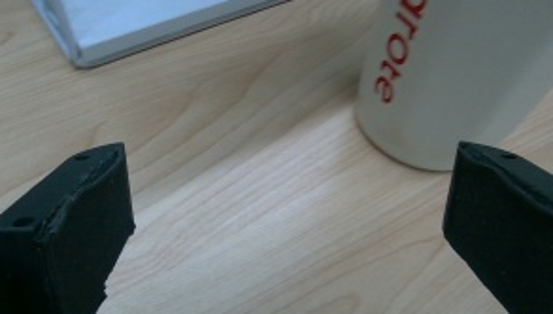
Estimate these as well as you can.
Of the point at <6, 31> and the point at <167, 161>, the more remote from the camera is the point at <6, 31>.
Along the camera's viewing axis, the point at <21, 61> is 219mm out.
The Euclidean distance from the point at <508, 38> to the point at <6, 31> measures 254mm.
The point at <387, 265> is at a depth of 165mm.
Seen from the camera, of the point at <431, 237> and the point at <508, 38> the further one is the point at <431, 237>.
